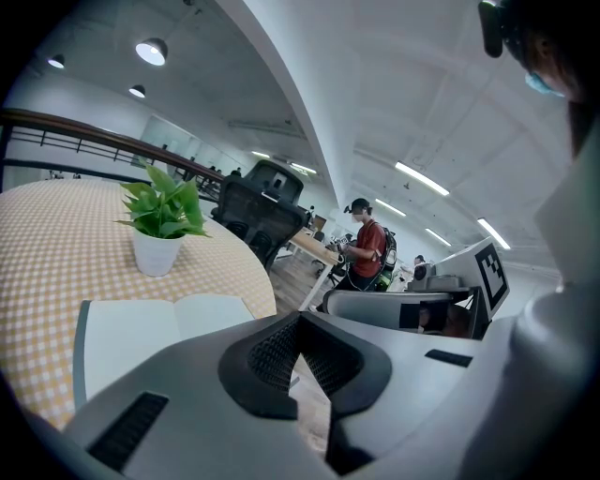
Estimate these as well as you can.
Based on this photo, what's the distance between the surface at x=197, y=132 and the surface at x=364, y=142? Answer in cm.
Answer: About 528.5cm
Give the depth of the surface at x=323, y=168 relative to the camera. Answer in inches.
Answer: About 108.2in
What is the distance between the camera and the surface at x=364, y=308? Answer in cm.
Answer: About 9.7cm
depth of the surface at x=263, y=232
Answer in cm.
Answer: About 83.3cm
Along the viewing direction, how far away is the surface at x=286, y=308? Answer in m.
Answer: About 1.502m
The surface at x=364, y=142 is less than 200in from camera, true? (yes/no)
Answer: Yes
